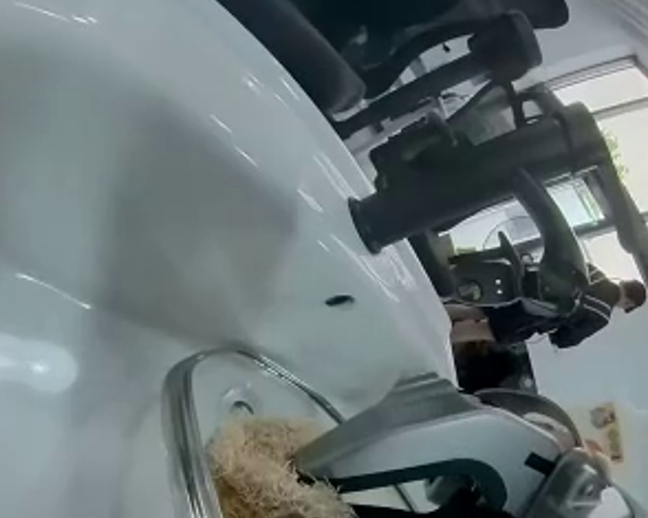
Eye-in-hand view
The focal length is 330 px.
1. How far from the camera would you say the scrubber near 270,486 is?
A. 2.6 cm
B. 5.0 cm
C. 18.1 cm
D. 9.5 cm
D. 9.5 cm
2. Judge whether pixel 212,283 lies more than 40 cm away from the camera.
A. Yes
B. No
B. No
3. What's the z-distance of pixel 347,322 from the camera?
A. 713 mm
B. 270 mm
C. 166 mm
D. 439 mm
B. 270 mm
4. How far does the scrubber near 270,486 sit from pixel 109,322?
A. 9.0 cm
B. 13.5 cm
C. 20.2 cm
B. 13.5 cm
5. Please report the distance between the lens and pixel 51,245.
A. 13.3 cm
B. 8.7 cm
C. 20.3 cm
A. 13.3 cm
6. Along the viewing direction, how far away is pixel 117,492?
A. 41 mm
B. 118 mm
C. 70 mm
B. 118 mm
